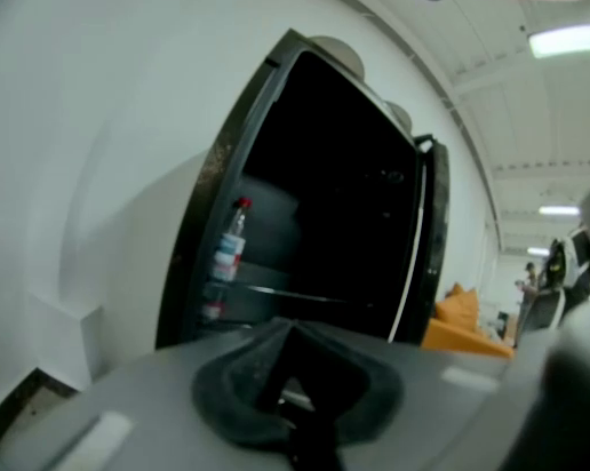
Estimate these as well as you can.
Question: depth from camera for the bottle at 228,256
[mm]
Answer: 374 millimeters

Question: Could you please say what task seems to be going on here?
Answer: The gripper seems to be fetching something from, or putting something into, a black fridge-like cabinet.

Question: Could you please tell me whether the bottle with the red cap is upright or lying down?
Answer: Upright

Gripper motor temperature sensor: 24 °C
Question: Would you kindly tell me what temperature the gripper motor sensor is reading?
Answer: The gripper motor temperature sensor is reading 24 °C.

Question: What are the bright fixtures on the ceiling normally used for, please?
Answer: They are normally used to light up the room.

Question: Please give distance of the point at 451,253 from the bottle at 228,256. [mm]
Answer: 1742 millimeters

